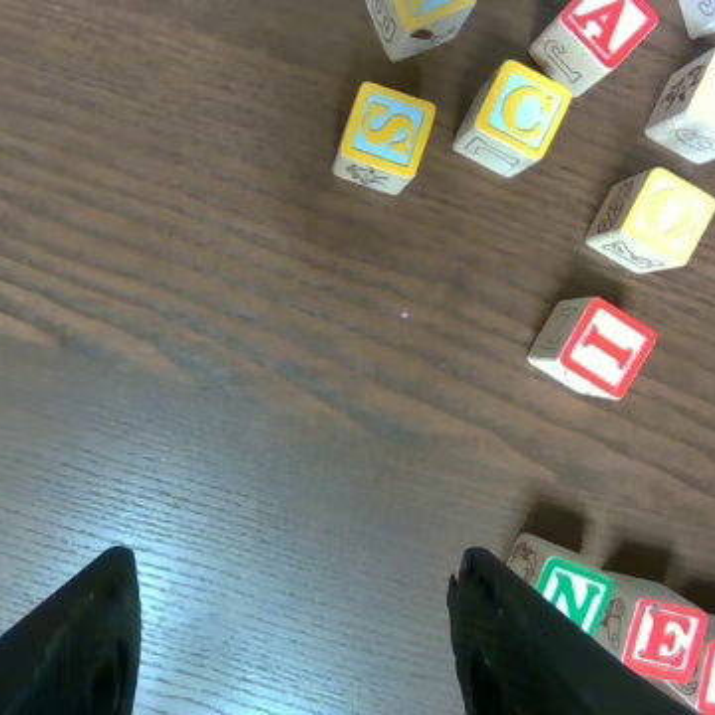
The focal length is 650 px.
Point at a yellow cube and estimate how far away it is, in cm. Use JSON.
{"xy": [654, 217], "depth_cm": 24.7}
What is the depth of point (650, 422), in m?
0.281
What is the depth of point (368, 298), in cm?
27.3
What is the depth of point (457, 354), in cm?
27.6
